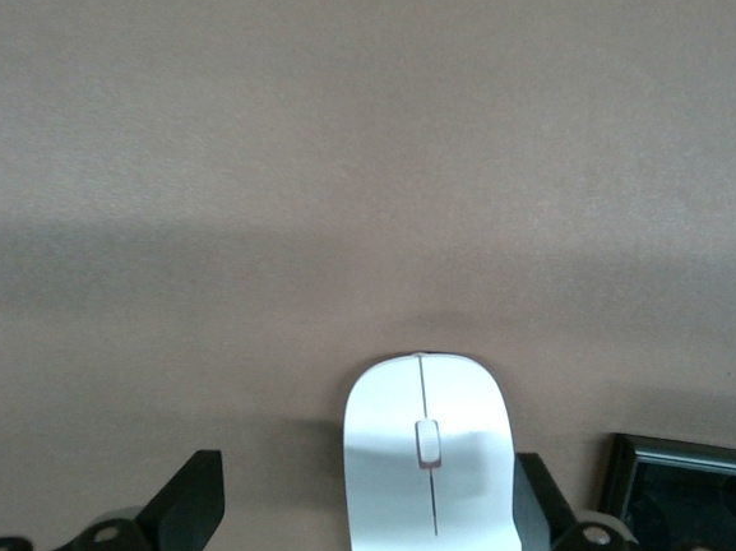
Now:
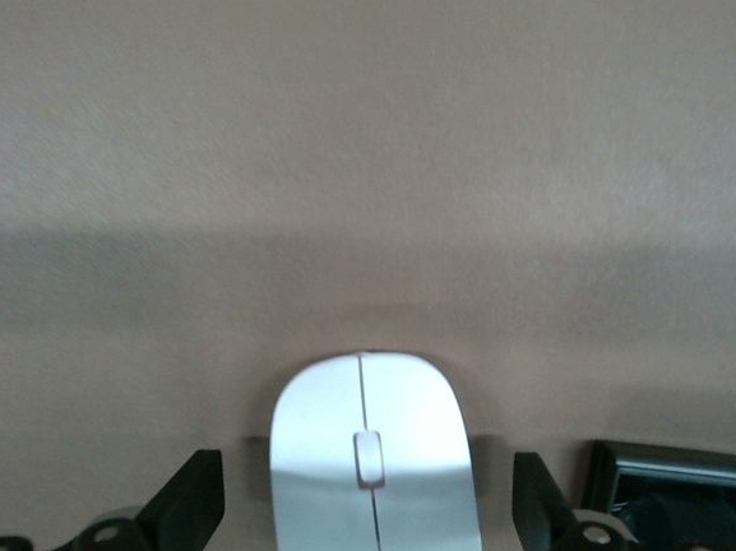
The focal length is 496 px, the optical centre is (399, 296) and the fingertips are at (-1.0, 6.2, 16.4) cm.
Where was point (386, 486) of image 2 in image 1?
[442, 466]
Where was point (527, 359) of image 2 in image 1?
[560, 362]
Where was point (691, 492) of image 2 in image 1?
[701, 480]
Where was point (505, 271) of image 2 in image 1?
[544, 285]
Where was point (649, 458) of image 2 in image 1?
[664, 450]
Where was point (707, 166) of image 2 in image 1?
[720, 200]
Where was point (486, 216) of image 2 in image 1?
[528, 238]
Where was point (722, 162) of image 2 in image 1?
[734, 197]
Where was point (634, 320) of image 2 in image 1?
[653, 331]
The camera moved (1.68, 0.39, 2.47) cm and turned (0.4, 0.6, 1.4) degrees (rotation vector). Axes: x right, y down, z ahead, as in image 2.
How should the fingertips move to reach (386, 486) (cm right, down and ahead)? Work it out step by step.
Match in image 1: (442, 466)
Lens distortion: small
Without the rotation = (442, 466) rotated by (-0.4, -0.6, -1.4) degrees = (441, 469)
Parallax in x = 441 - 386 = 55 px
Pixels from centre = 441 - 399 = 42 px
Depth = (focal length · move right - pixels from centre · move ahead) / parallax = (496 · 1.68 - 42 · 2.47) / 55 = (833.28 - 103.74) / 55 = 729.54 / 55 = 13.3 cm
Right of the camera = (x - centre x) · depth / focal length = (386 - 399) · 13.3 / 496 = -0.3 cm
Down from the camera = (y - centre y) · depth / focal length = (486 - 296) · 13.3 / 496 = 5.1 cm
Offset = (right, down, depth) - fingertips = (-0.3, 5.1, 13.3) - (-1.0, 6.2, 16.4) = (0.7, -1.1, -3.1) cm
If I closed now, would that point be between the fingertips? maybe
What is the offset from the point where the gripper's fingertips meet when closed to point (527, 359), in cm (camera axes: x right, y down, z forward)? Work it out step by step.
Match in image 1: (560, 362)
Lens distortion: small
Without the rotation = (560, 362) rotated by (-0.4, -0.6, -1.4) degrees = (556, 361)
Parallax in x = 556 - 527 = 29 px
Pixels from centre = 556 - 399 = 157 px
Depth = (focal length · move right - pixels from centre · move ahead) / parallax = (496 · 1.68 - 157 · 2.47) / 29 = (833.28 - 387.79) / 29 = 445.49 / 29 = 15.4 cm
Right of the camera = (x - centre x) · depth / focal length = (527 - 399) · 15.4 / 496 = 4.0 cm
Down from the camera = (y - centre y) · depth / focal length = (359 - 296) · 15.4 / 496 = 2.0 cm
Offset = (right, down, depth) - fingertips = (4.0, 2.0, 15.4) - (-1.0, 6.2, 16.4) = (5.0, -4.2, -1.0) cm
If I closed now, would that point be between the fingertips? no
